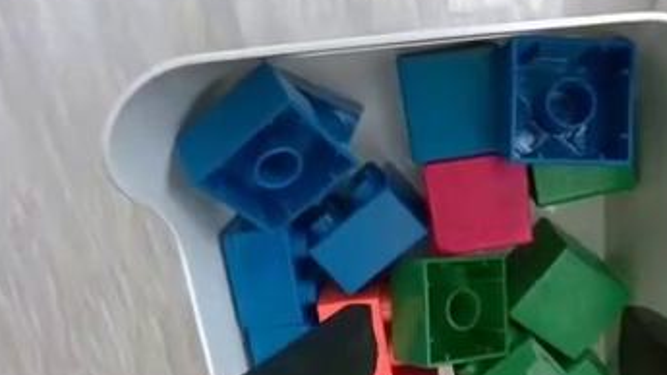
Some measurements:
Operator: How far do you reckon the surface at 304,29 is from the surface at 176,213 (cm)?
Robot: 7.6 centimetres
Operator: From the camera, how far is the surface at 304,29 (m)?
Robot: 0.209 metres
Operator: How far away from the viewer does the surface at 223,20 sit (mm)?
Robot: 211 millimetres
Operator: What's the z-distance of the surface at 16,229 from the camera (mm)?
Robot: 239 millimetres
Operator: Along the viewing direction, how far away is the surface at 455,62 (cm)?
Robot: 17.2 centimetres
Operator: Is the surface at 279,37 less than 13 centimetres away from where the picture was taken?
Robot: no
